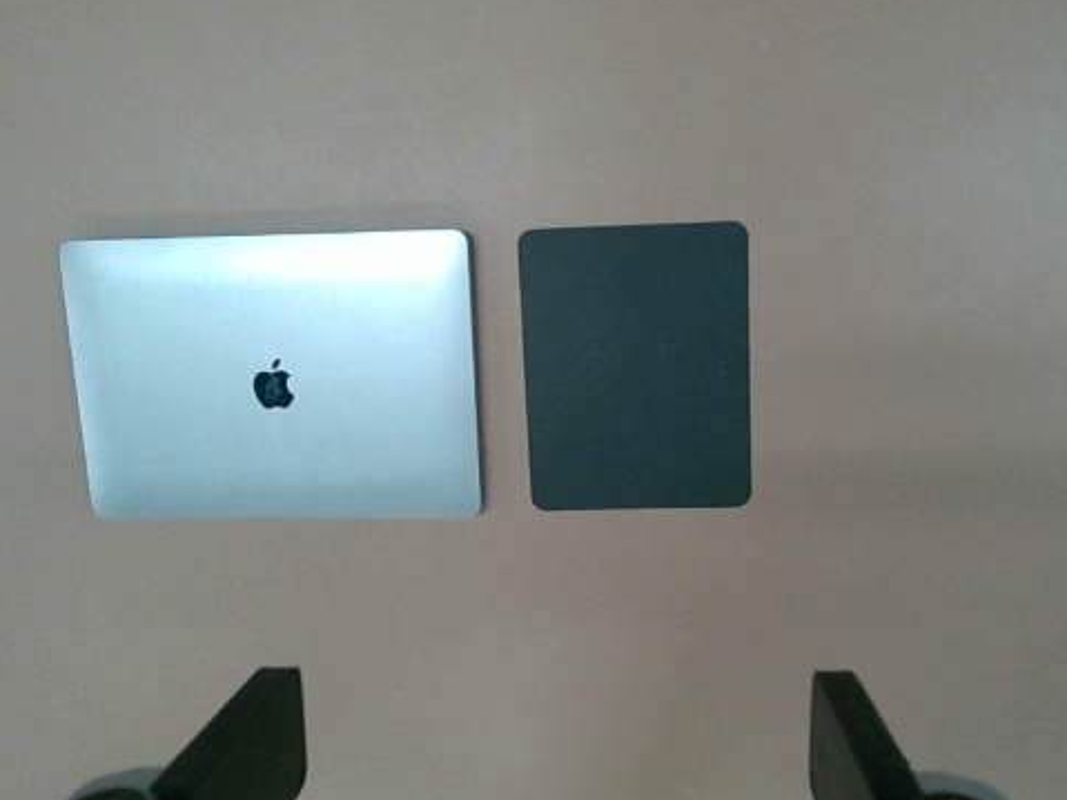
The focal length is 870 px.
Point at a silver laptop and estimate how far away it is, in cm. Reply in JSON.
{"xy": [275, 373], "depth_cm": 63.4}
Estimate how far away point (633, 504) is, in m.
0.65
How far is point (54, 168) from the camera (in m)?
0.62
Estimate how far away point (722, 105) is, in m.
0.60
